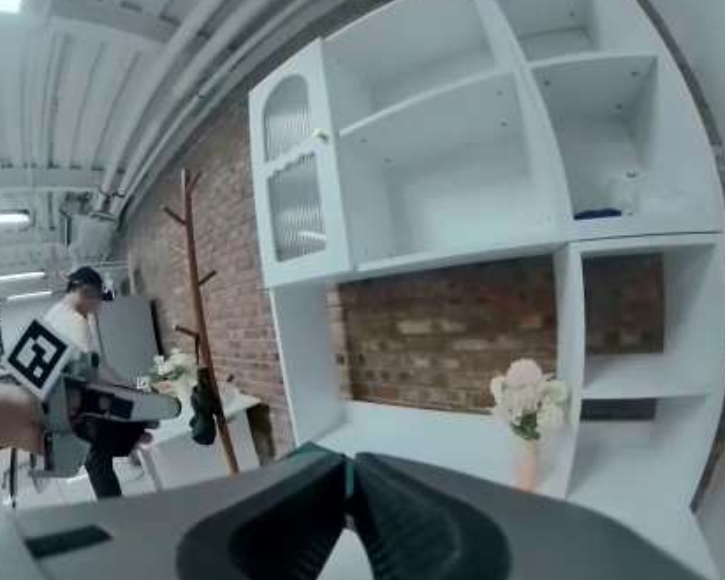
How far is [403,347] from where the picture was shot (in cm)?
86.3

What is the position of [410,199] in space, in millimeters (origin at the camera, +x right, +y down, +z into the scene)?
(137, -258, 746)

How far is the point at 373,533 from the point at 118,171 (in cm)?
291.2

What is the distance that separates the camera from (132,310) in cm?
190.8

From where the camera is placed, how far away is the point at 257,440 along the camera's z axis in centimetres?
135.9

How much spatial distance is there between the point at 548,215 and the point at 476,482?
1.719 feet

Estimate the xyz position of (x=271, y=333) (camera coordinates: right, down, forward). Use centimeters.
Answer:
(-42.9, 20.0, 120.5)

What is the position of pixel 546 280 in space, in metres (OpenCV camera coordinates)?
(0.488, -0.036, 0.640)

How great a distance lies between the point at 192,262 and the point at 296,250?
426 millimetres

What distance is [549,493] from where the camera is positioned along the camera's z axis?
0.40m

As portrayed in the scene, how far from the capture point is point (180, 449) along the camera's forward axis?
2.805 ft

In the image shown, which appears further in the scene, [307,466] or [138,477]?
[138,477]

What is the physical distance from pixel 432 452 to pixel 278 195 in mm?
808

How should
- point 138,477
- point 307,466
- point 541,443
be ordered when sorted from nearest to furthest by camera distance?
point 307,466 < point 541,443 < point 138,477

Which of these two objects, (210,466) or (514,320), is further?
(210,466)

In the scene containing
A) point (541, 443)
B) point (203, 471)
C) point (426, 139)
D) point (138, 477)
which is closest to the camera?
point (541, 443)

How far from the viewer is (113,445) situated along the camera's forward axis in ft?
0.64

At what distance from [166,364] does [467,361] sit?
4.136ft

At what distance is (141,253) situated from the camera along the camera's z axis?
89.49 inches

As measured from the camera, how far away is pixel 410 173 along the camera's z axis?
739 millimetres

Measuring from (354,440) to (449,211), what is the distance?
72.9 centimetres

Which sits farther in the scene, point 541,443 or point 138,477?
point 138,477

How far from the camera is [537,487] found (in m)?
0.42
